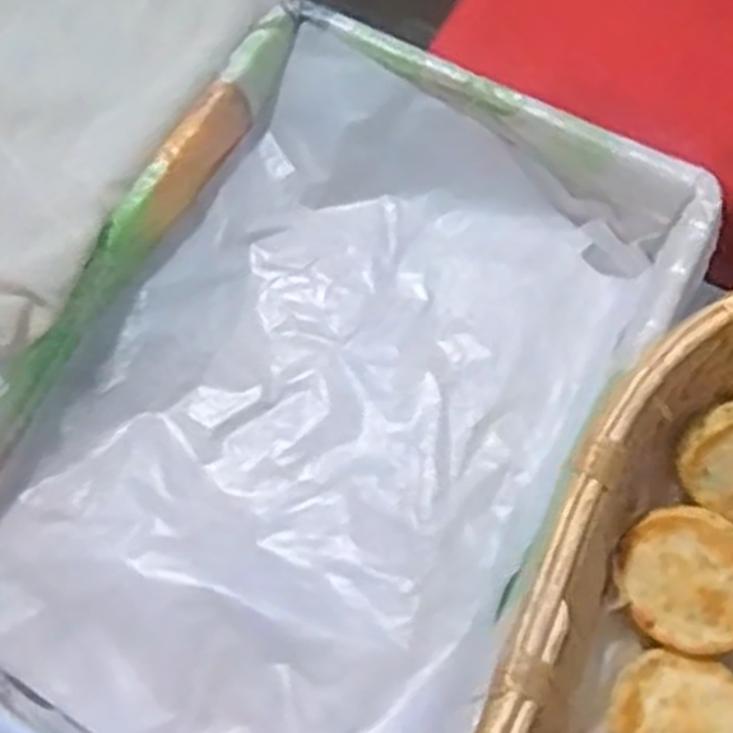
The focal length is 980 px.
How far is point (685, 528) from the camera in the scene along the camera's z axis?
0.708m

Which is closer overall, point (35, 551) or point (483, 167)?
point (35, 551)

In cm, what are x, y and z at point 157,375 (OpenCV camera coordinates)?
(-17.2, 0.5, 80.5)

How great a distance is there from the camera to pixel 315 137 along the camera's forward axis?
2.854ft

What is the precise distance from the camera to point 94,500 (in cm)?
77.0

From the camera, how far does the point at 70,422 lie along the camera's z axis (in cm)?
78.8

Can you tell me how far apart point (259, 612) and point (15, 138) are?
0.427 m

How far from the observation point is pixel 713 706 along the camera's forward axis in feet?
2.311

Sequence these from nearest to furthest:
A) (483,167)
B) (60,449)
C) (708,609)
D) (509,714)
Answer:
(509,714) → (708,609) → (60,449) → (483,167)

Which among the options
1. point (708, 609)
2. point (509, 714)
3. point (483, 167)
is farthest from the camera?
point (483, 167)

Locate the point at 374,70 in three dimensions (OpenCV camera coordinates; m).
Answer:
(0.007, -0.265, 0.843)

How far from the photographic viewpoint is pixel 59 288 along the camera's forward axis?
2.317ft

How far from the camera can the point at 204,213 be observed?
0.846 metres

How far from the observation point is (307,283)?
861mm

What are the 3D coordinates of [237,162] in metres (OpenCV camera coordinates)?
(-0.119, -0.188, 0.874)

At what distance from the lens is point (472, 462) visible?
80.2 cm

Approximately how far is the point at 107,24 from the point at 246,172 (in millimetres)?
182

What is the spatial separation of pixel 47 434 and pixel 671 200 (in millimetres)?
540

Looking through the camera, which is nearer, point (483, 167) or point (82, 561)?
point (82, 561)

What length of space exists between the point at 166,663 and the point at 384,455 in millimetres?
220

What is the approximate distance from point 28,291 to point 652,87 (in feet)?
2.416

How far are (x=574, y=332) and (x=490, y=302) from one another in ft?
0.246
